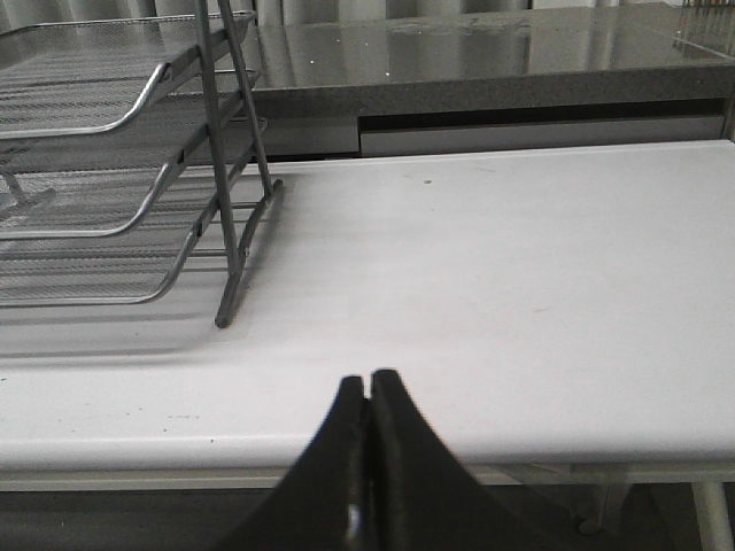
Prompt: How far ahead along the tool axis is the rack located at (85, 235) from the TCP? (Unit: mm) A rough figure will do.
Response: approx. 250 millimetres

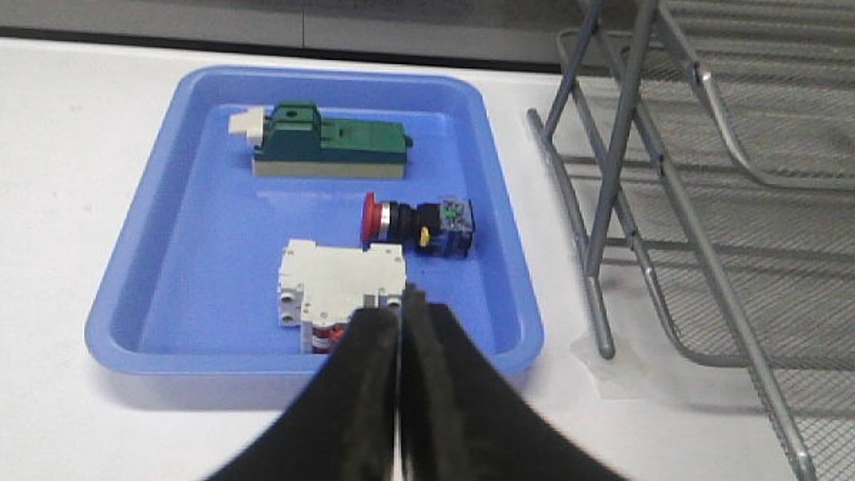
Prompt: How far ahead along the tool axis is the blue tray located at (187, 299) from the TCP? (Unit: mm) A rough figure will do.
Response: approx. 297 millimetres

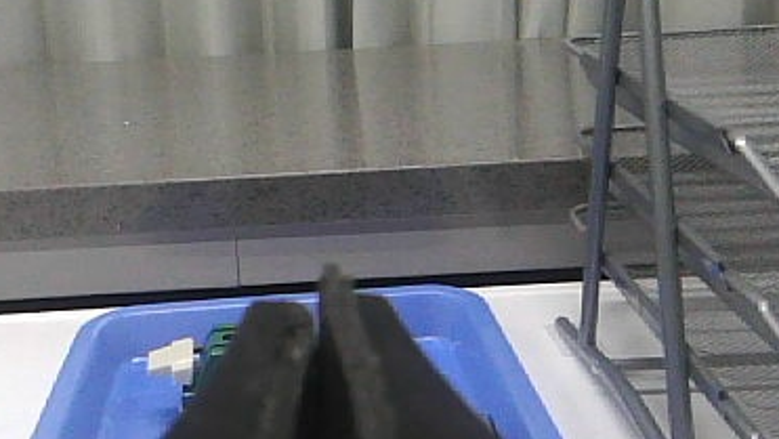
Prompt: How far ahead along the tool axis is the rack located at (744, 282) from the TCP? (Unit: mm) A rough figure will do.
Response: approx. 266 millimetres

